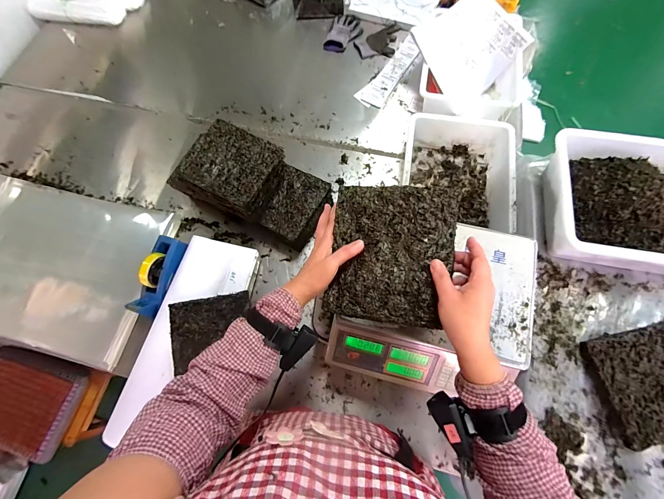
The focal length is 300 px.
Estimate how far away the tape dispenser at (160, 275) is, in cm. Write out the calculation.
Opposite edges: (174, 238), (138, 314)
Actual span ≈ 21.4 cm
Apparent span = √((174 - 138)² + (314 - 238)²) = 84 px
Distance = focal length · actual span / apparent span = 300 · 21.4 / 84 = 76.4 cm
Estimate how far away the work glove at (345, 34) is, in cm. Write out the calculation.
Opposite edges: (352, 16), (336, 52)
Actual span ≈ 14.6 cm
Apparent span = √((352 - 336)² + (52 - 16)²) = 39 px
Distance = focal length · actual span / apparent span = 300 · 14.6 / 39 = 112.3 cm
